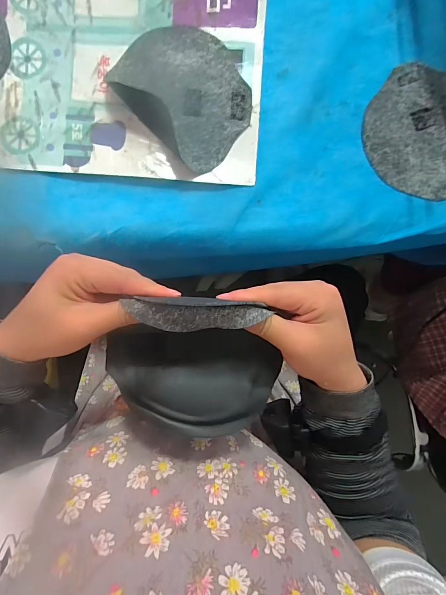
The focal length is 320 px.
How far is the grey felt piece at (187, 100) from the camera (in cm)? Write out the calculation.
Endpoints: (136, 39), (237, 140)
Physical span ≈ 14.7 cm
Apparent span = sqrt((237 - 136)^2 + (140 - 39)^2) = 143 px
Depth = focal length * physical span / apparent span = 320 * 14.7 / 143 = 32.9 cm
